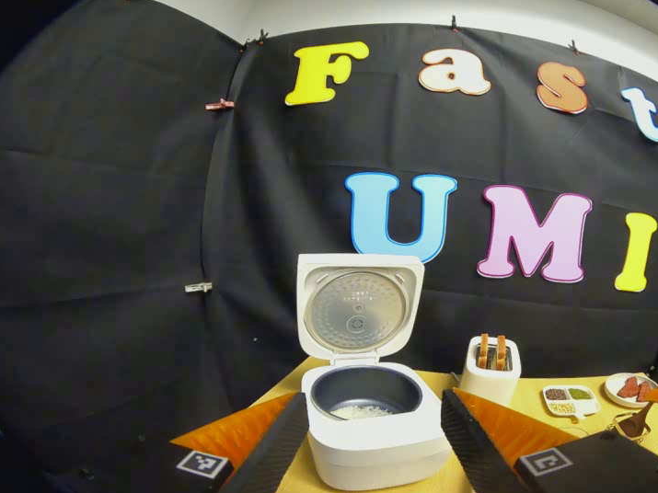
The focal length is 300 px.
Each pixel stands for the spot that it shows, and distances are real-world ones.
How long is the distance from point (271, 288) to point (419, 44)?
1.107 m

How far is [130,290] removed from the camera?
720 millimetres

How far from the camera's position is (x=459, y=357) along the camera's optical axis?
795mm

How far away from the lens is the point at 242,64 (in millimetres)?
953

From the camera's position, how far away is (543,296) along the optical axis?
0.689m

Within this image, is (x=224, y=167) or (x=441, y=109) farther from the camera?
(x=224, y=167)

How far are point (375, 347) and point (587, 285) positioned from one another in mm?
691

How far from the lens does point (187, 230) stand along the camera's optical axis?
3.002 ft

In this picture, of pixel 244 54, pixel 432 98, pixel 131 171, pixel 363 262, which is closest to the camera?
pixel 363 262

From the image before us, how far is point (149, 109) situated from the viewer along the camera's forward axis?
69.7 cm

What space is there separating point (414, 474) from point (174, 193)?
102.8cm

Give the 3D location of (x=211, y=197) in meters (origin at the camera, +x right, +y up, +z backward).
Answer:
(-0.422, 0.200, -0.980)

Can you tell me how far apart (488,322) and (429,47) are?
1.062 m

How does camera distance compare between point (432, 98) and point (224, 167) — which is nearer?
point (432, 98)

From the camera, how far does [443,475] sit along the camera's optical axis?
0.346 m

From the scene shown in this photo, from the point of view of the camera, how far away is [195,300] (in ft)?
3.125

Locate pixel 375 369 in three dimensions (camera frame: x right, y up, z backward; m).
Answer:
(0.087, -0.281, -0.540)

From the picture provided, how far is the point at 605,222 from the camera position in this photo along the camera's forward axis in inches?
23.54

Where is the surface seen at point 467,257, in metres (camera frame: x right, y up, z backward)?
(0.394, -0.032, -0.776)

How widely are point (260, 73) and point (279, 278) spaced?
0.897 m

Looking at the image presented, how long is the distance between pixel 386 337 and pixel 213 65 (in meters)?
1.190

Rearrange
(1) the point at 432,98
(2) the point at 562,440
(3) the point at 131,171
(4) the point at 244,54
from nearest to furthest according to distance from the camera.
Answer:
(2) the point at 562,440
(3) the point at 131,171
(1) the point at 432,98
(4) the point at 244,54

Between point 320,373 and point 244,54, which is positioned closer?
point 320,373
